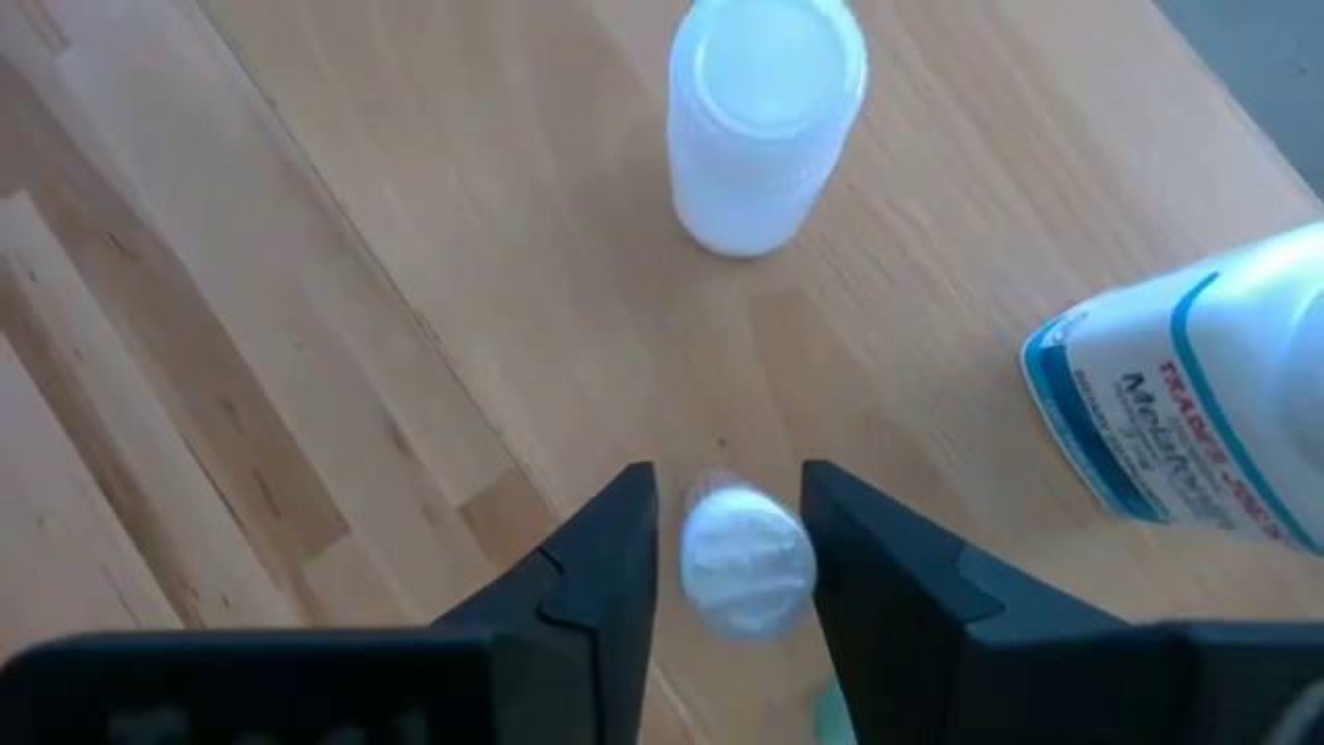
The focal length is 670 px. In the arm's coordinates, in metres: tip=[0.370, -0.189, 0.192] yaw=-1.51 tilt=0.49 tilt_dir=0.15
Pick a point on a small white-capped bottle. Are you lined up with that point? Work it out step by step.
Small white-capped bottle: pixel (747, 563)
Where the gripper would land: (739, 487)
Error right in the picture ≈ -0.001 m
Error up in the picture ≈ -0.009 m
Picture right, in the arm's axes = (cos(yaw), sin(yaw)) = (cos(-1.51), sin(-1.51)) = (0.061, -0.998)
Picture up, in the arm's axes = (-sin(yaw), cos(yaw)) = (0.998, 0.061)
Move = error right · picture right + error up · picture up = -0.001 · (0.061, -0.998) + (-0.009) · (0.998, 0.061) = (-0.009, 0.000) m
Goal = tip + move = (0.370, -0.189) + (-0.009, 0.000) = (0.361, -0.189) m
Distance to move = √((-0.009)² + 0.000²) = 0.009 m
Lined up (within 0.02 m)? 0.009 < 0.02, so yes
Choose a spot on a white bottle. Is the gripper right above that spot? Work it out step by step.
White bottle: pixel (764, 121)
Where the gripper would land: (739, 487)
Error right in the picture ≈ 0.003 m
Error up in the picture ≈ 0.057 m
Picture right, in the arm's axes = (cos(yaw), sin(yaw)) = (cos(-1.51), sin(-1.51)) = (0.061, -0.998)
Picture up, in the arm's axes = (-sin(yaw), cos(yaw)) = (0.998, 0.061)
Move = error right · picture right + error up · picture up = 0.003 · (0.061, -0.998) + 0.057 · (0.998, 0.061) = (0.057, 0.000) m
Goal = tip + move = (0.370, -0.189) + (0.057, 0.000) = (0.427, -0.189) m
Distance to move = √(0.057² + 0.000²) = 0.057 m
Lined up (within 0.02 m)? 0.057 ≥ 0.02, so no
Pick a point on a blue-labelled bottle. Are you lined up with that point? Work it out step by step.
Blue-labelled bottle: pixel (1198, 394)
Where the gripper would land: (739, 487)
Error right in the picture ≈ 0.073 m
Error up in the picture ≈ 0.016 m
Picture right, in the arm's axes = (cos(yaw), sin(yaw)) = (cos(-1.51), sin(-1.51)) = (0.061, -0.998)
Picture up, in the arm's axes = (-sin(yaw), cos(yaw)) = (0.998, 0.061)
Move = error right · picture right + error up · picture up = 0.073 · (0.061, -0.998) + 0.016 · (0.998, 0.061) = (0.020, -0.072) m
Goal = tip + move = (0.370, -0.189) + (0.020, -0.072) = (0.390, -0.261) m
Distance to move = √(0.020² + (-0.072)²) = 0.075 m
Lined up (within 0.02 m)? 0.075 ≥ 0.02, so no
